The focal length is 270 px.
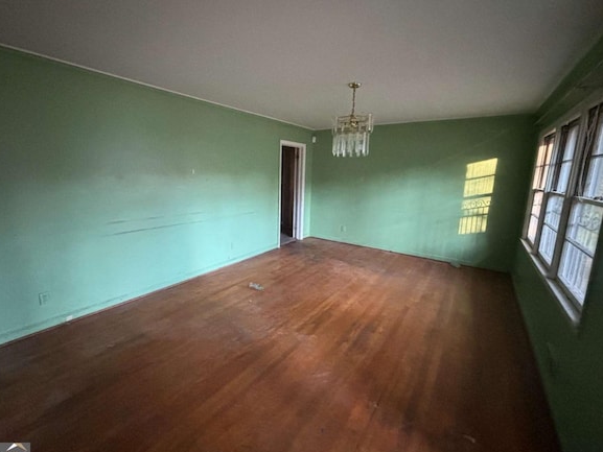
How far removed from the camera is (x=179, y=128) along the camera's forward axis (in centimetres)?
311

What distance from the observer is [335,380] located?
196cm

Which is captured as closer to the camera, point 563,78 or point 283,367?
point 283,367

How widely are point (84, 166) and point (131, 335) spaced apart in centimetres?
161

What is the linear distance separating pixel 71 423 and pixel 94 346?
773mm

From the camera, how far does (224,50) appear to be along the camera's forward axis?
1.88m

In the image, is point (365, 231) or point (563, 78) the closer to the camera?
point (563, 78)

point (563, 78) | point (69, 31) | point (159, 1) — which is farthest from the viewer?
point (563, 78)

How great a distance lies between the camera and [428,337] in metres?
2.55

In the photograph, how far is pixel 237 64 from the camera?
2.12 metres

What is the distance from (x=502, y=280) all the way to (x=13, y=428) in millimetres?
5175

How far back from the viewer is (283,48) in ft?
6.02

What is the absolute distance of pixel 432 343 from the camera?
2.45m

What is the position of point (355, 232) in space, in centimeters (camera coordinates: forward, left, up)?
(552, -109, -12)

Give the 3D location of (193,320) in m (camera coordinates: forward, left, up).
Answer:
(2.61, 1.07, -0.93)

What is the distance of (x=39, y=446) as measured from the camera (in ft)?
4.52

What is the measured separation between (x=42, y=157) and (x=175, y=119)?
4.40 ft

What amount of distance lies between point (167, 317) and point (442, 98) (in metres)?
3.85

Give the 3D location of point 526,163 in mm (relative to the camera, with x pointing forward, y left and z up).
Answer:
(3898, -3163, 897)

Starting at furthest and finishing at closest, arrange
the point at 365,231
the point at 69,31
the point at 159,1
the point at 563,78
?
the point at 365,231 > the point at 563,78 > the point at 69,31 > the point at 159,1

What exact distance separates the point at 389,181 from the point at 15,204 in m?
4.94

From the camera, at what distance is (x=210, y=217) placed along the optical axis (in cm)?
373

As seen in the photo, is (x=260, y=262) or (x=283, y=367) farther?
(x=260, y=262)
